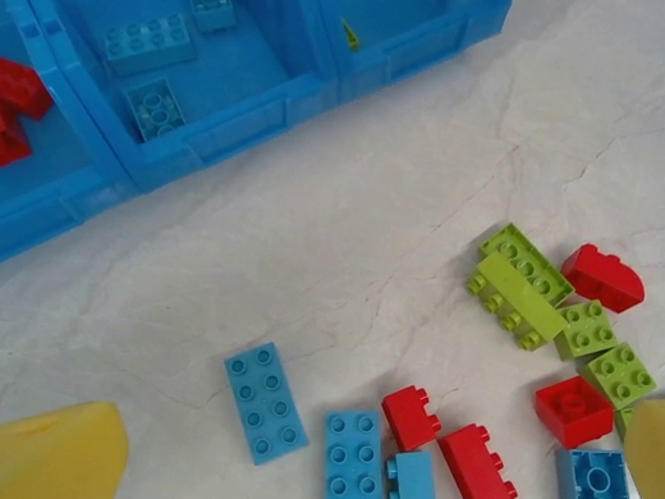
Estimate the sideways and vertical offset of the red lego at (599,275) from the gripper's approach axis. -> 14.7 centimeters right, 9.0 centimeters down
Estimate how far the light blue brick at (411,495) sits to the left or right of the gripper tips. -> 2.1 centimeters right
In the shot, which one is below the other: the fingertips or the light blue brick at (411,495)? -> The light blue brick at (411,495)
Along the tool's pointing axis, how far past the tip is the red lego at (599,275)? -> About 21.1 centimeters
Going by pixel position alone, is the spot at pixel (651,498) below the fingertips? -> Yes
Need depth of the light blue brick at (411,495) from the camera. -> About 26.5 centimeters
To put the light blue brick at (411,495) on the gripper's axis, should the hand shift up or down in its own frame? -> Down
